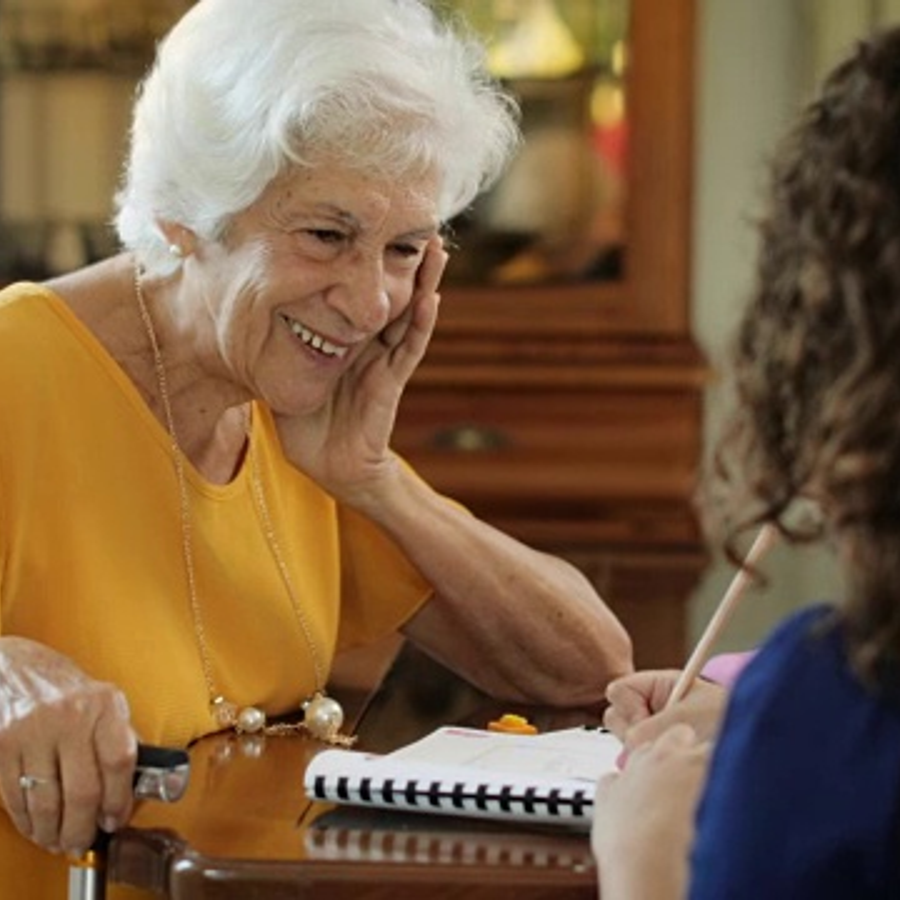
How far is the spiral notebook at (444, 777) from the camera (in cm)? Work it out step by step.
Edge pixels: (320, 751), (602, 779)
Physical span ≈ 16.3 cm
Apparent span = √((602 − 320)² + (779 − 751)²) = 283 px
Focal length ≈ 4000 px
Depth = focal length × physical span ÷ apparent span = 4000 × 16.3 ÷ 283 = 230.4 cm
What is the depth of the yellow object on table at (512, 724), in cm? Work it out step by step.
Edge pixels: (486, 725), (538, 729)
Physical span ≈ 3.3 cm
Apparent span = √((538 − 486)² + (729 − 725)²) = 52 px
Depth = focal length × physical span ÷ apparent span = 4000 × 3.3 ÷ 52 = 253.8 cm
